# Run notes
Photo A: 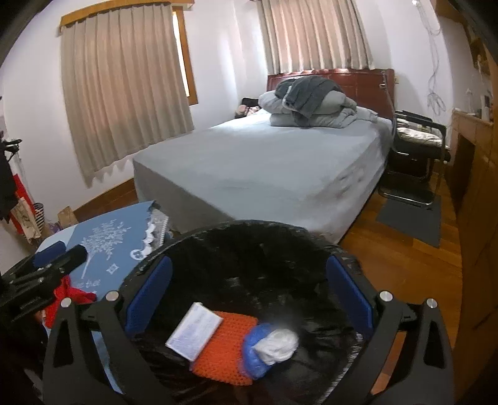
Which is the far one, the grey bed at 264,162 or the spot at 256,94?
the spot at 256,94

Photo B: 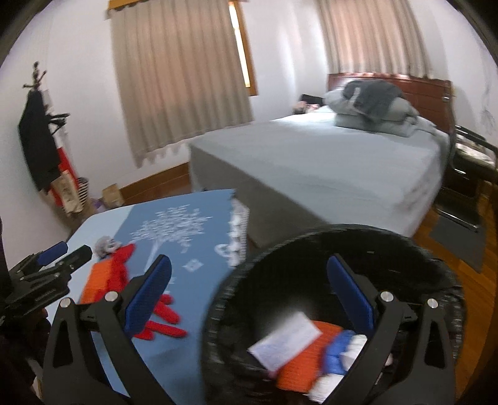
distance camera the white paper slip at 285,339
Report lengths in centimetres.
22.0 cm

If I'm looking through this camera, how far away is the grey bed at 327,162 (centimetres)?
67.1 cm

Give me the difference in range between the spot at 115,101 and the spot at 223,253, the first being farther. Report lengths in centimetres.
112.4 cm

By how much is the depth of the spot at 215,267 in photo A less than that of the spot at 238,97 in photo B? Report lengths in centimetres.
176.8 cm

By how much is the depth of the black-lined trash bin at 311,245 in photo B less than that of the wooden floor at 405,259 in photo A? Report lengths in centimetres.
40.5 cm

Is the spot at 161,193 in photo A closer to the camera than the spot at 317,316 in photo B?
no

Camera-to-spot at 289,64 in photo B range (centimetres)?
229.6 cm

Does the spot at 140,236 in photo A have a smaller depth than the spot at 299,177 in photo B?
yes

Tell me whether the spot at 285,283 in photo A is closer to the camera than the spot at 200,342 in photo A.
no

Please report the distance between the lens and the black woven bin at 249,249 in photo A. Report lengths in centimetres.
32.2 cm

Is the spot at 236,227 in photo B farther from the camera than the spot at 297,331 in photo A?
yes

